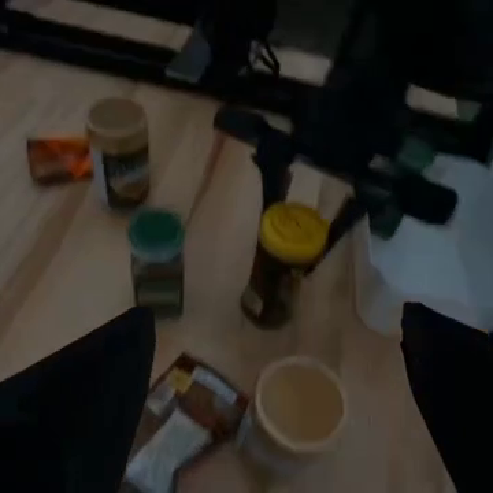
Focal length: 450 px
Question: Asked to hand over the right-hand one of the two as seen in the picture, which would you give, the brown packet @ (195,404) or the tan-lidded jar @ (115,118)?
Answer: The brown packet

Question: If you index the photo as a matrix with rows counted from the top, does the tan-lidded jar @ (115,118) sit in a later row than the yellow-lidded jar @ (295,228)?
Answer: No

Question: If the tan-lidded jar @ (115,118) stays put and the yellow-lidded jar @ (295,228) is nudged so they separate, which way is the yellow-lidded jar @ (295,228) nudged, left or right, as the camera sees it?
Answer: Right

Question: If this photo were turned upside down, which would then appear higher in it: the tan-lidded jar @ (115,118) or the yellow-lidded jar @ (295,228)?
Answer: The yellow-lidded jar

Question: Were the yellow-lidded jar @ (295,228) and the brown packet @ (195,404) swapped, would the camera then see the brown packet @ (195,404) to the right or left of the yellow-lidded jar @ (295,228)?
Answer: Right

